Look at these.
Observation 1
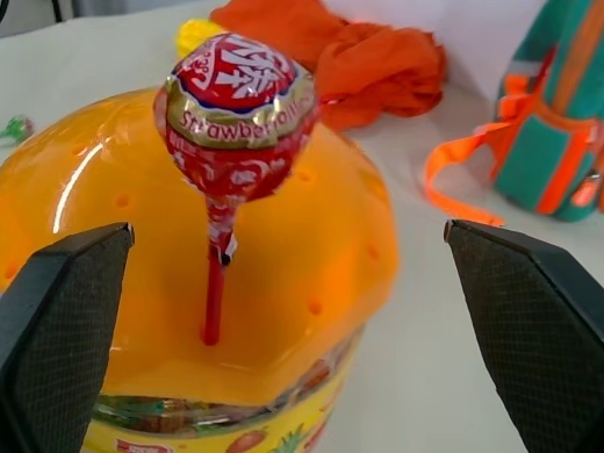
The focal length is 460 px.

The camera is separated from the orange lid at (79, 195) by 13.1 centimeters.
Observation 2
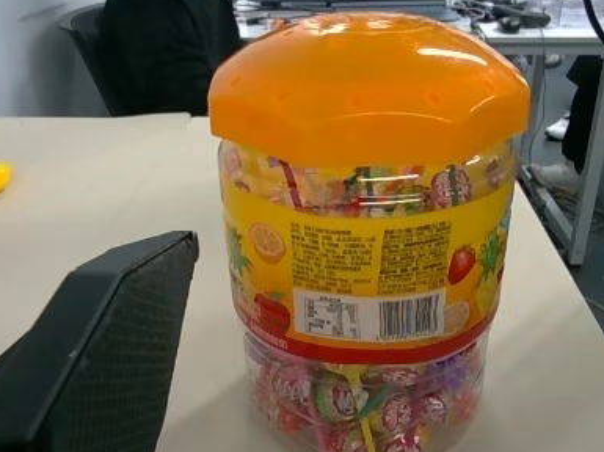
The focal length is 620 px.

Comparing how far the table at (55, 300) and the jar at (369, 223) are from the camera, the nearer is the table.
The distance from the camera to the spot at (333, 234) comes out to 23.7 centimeters.
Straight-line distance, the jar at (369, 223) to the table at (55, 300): 16.6 centimeters.
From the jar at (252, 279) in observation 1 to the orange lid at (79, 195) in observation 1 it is 5.8 centimeters.
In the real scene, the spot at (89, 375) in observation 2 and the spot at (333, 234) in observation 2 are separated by 17.4 centimeters, point to point.
